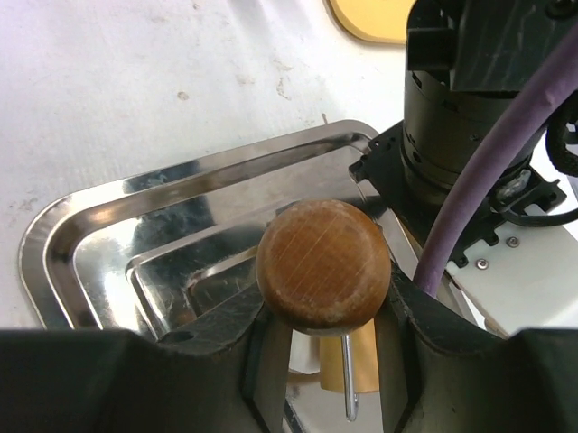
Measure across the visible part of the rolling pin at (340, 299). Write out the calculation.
Physical span ≈ 2.5 cm
Endpoints: (297, 329), (390, 266)
Apparent span = sqrt((390 - 297)^2 + (329 - 266)^2) = 112 px
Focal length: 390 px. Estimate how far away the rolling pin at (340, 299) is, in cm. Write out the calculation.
Distance = focal length * physical span / apparent span = 390 * 2.5 / 112 = 8.7 cm
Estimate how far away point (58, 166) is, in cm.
20.8
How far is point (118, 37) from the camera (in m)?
0.25
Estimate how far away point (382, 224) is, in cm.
32.1
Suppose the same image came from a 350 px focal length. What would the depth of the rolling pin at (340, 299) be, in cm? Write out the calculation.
Distance = focal length * physical span / apparent span = 350 * 2.5 / 112 = 7.8 cm
